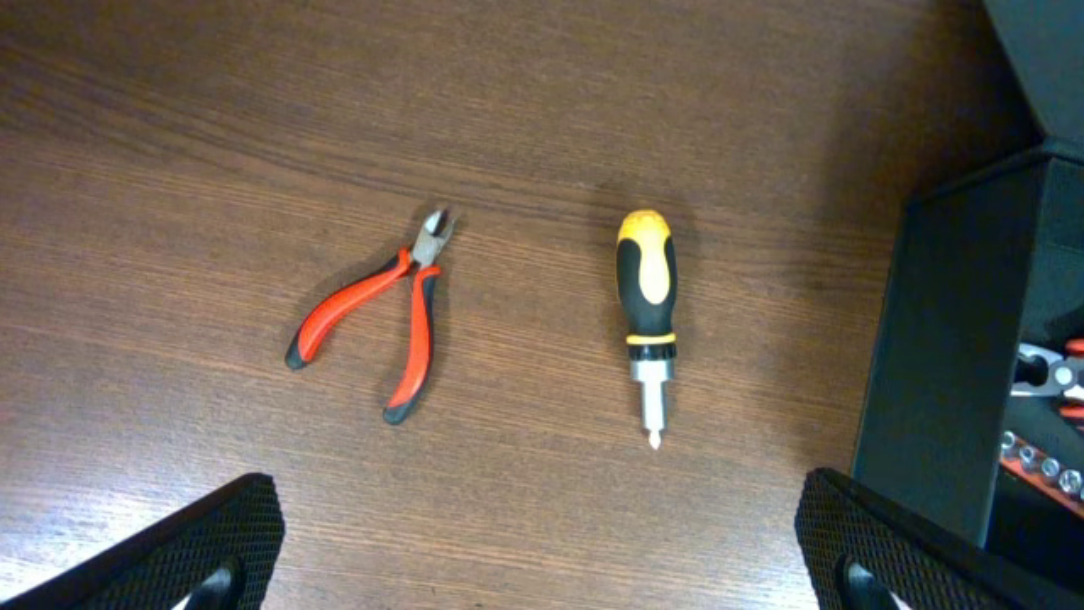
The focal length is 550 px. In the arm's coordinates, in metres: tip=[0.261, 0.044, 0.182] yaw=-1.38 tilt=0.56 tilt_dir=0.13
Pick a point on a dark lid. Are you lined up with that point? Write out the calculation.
Dark lid: at (1056, 94)
Where the gripper would land: (525, 410)
Gap right in the image ≈ 0.223 m
Gap up in the image ≈ 0.141 m
Image right, in the arm's axes = (cos(yaw), sin(yaw)) = (cos(-1.38), sin(-1.38)) = (0.190, -0.982)
Image up, in the arm's axes = (-sin(yaw), cos(yaw)) = (0.982, 0.190)
Move = gap right * image right + gap up * image up = 0.223 * (0.190, -0.982) + 0.141 * (0.982, 0.190) = (0.181, -0.192) m
New position = tip + move = (0.261, 0.044) + (0.181, -0.192) = (0.442, -0.148) m
Length of the move = sqrt(0.181^2 + (-0.192)^2) = 0.264 m
Lined up (within 0.02 m)? 0.264 >= 0.02, so no
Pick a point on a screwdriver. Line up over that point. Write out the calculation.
Screwdriver: at (646, 243)
Where the gripper would land: (525, 410)
Gap right in the image ≈ 0.057 m
Gap up in the image ≈ 0.083 m
Image right, in the arm's axes = (cos(yaw), sin(yaw)) = (cos(-1.38), sin(-1.38)) = (0.190, -0.982)
Image up, in the arm's axes = (-sin(yaw), cos(yaw)) = (0.982, 0.190)
Move = gap right * image right + gap up * image up = 0.057 * (0.190, -0.982) + 0.083 * (0.982, 0.190) = (0.092, -0.040) m
New position = tip + move = (0.261, 0.044) + (0.092, -0.040) = (0.353, 0.004) m
Length of the move = sqrt(0.092^2 + (-0.040)^2) = 0.100 m
Lined up already (within 0.02 m)? 0.100 >= 0.02, so no
